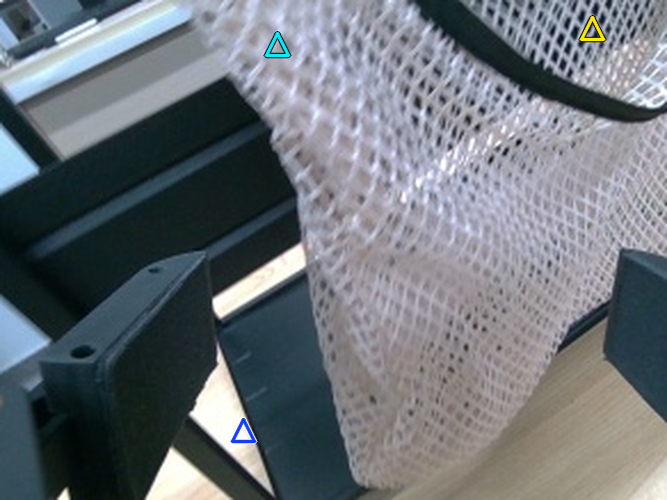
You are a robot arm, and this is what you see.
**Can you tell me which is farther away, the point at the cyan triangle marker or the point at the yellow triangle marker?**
the point at the yellow triangle marker

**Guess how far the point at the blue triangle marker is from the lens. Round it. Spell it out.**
thirty-four centimetres

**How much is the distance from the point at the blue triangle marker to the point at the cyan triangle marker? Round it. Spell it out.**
twenty-eight centimetres

